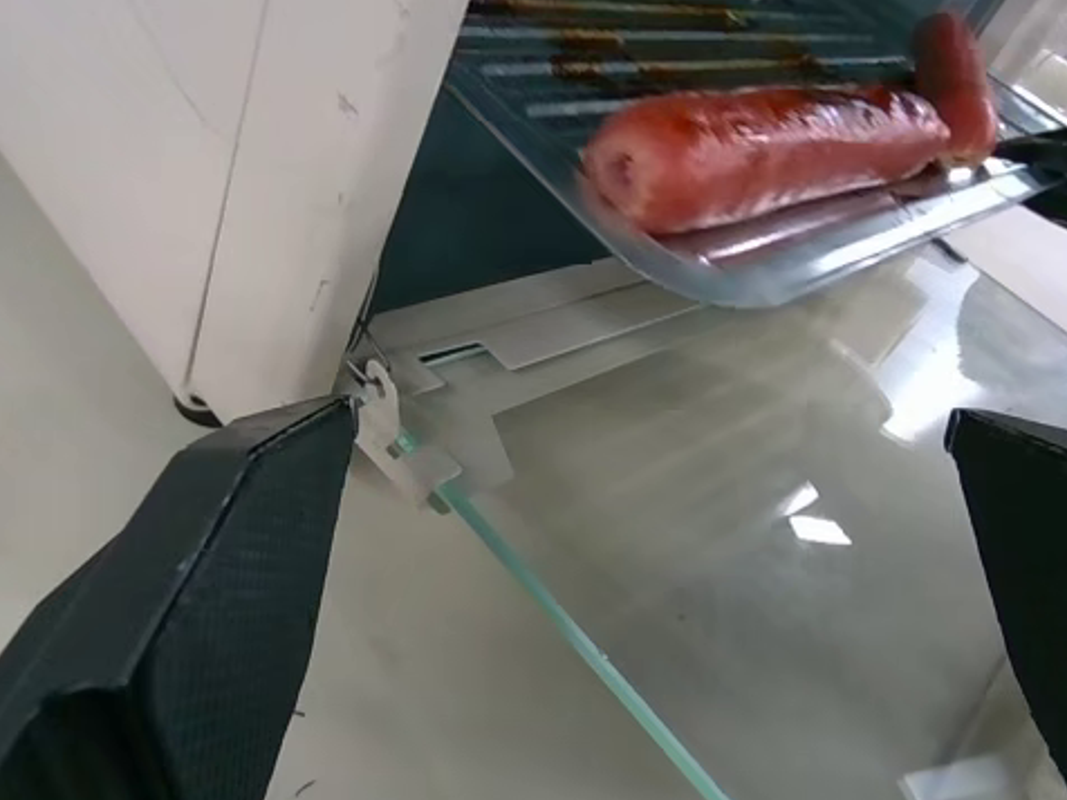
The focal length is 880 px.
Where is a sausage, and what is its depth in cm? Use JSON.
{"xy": [689, 160], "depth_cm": 13.5}
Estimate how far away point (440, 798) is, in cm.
14.3
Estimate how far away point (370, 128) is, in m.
0.113
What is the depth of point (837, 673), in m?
0.193
